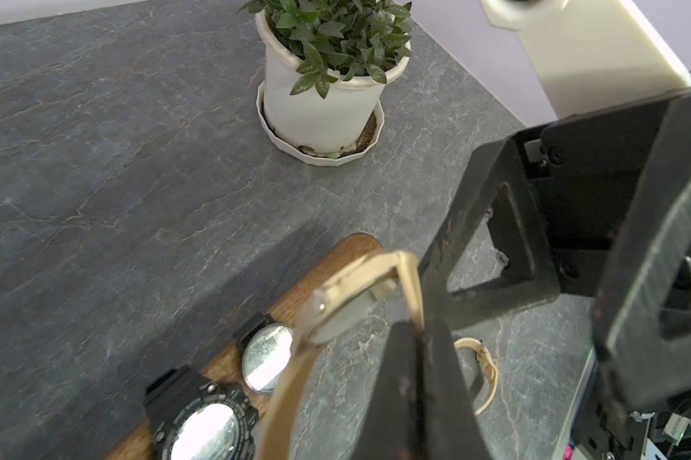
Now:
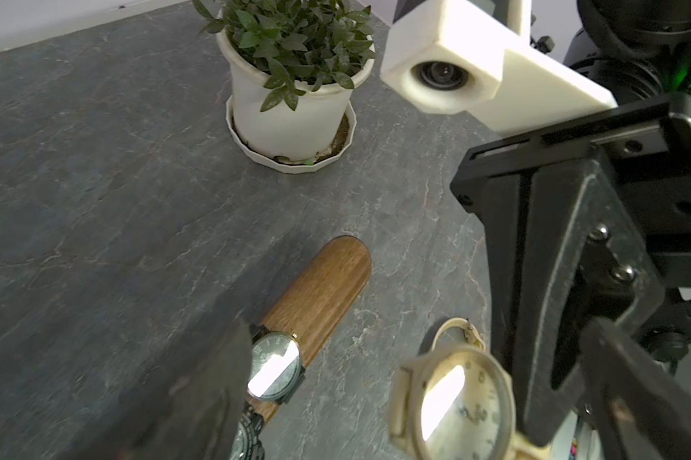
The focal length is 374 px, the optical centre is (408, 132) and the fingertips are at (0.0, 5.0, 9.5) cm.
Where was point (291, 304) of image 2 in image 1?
[300, 296]
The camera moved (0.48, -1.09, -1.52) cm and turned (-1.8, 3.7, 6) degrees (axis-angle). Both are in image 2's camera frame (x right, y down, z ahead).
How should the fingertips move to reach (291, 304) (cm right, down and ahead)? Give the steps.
Same point in image 1: (300, 296)
Lens distortion: small
Without the rotation = (300, 296) rotated by (1.8, -3.7, -6) degrees = (292, 297)
Parallax in y = 297 - 304 = -7 px, too small to triangulate
Depth by eye: about 29.7 cm
Right of the camera: about -9.3 cm
Down from the camera: about 12.8 cm
Offset = (right, down, depth) - fingertips = (-9.3, 12.8, 29.7) - (0.0, 5.0, 9.5) = (-9.3, 7.8, 20.2) cm
Would closing now pinch that exact spot? no
